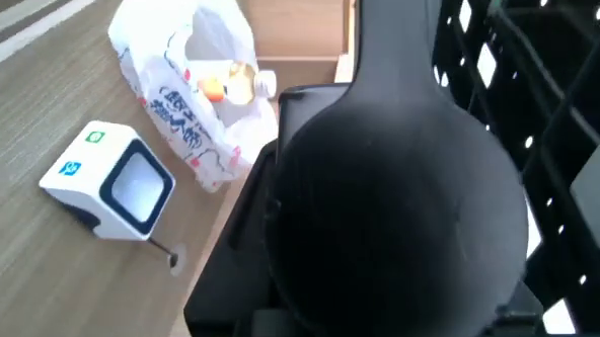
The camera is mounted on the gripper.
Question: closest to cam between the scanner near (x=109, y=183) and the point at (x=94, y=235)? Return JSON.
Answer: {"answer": "scanner near (x=109, y=183)"}

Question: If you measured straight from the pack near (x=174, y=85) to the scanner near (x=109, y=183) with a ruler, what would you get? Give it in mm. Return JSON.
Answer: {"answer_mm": 133}

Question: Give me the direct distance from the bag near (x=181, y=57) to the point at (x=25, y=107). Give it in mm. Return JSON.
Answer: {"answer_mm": 157}

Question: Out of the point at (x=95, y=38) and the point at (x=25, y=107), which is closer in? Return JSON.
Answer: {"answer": "point at (x=25, y=107)"}

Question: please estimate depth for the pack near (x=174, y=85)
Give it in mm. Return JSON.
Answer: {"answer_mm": 392}

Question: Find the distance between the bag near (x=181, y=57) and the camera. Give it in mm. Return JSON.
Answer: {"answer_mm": 385}

